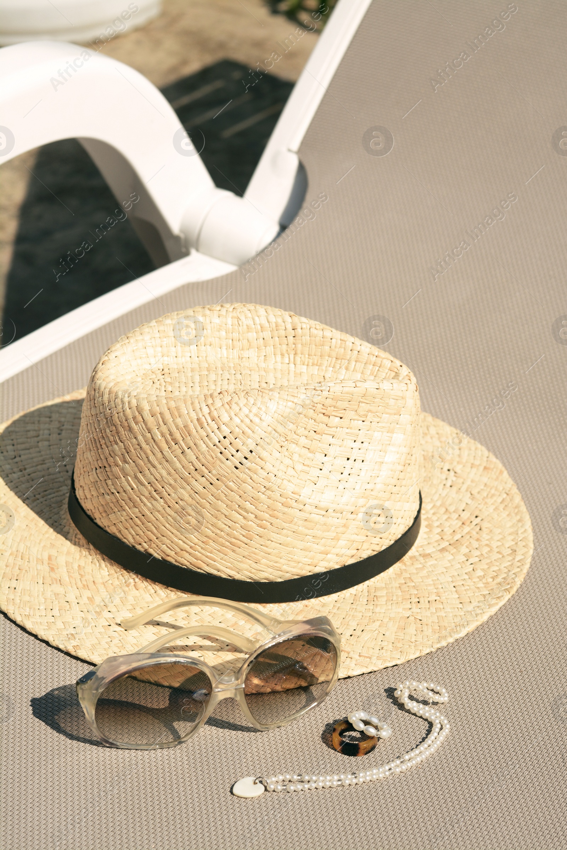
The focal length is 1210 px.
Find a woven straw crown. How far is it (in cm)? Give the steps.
Pixel: (251, 445)
Opposite edges: (82, 429), (416, 457)
Size in the image = sqrt((416 - 82)^2 + (457 - 429)^2) = 335 px
Actual size: about 18.0 cm
Depth = focal length * actual size / size in the image = 1210 * 18.0 / 335 = 65.0 cm
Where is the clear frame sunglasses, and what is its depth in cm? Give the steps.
Pixel: (196, 689)
Opposite edges: (82, 704), (339, 650)
Size in the image = sqrt((339 - 82)^2 + (704 - 650)^2) = 263 px
Actual size: about 13.5 cm
Depth = focal length * actual size / size in the image = 1210 * 13.5 / 263 = 62.1 cm
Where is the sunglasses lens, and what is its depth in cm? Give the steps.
Pixel: (153, 704)
Opposite edges: (96, 723), (211, 685)
Size in the image = sqrt((211 - 96)^2 + (723 - 685)^2) = 121 px
Actual size: about 6.2 cm
Depth = focal length * actual size / size in the image = 1210 * 6.2 / 121 = 62.0 cm
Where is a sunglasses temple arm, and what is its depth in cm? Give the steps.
Pixel: (203, 601)
Opposite edges: (123, 619), (280, 621)
Size in the image = sqrt((280 - 123)^2 + (621 - 619)^2) = 157 px
Actual size: about 8.2 cm
Depth = focal length * actual size / size in the image = 1210 * 8.2 / 157 = 63.2 cm
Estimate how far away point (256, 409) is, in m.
0.634
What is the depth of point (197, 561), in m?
0.646
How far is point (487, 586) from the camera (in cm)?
70.6
